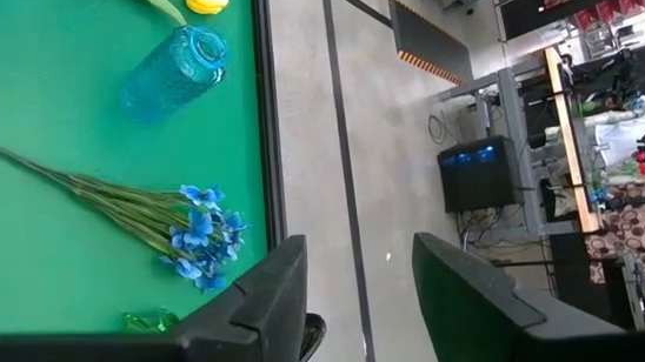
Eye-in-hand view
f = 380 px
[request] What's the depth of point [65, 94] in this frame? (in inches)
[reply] Roughly 13.6 in.
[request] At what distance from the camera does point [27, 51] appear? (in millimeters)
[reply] Roughly 331 mm.
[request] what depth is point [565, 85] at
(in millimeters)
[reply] Roughly 2601 mm.
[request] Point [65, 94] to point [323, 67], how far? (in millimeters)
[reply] Roughly 1784 mm.
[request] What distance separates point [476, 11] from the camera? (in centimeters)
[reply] Roughly 420.2 cm.
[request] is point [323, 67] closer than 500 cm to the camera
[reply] Yes.
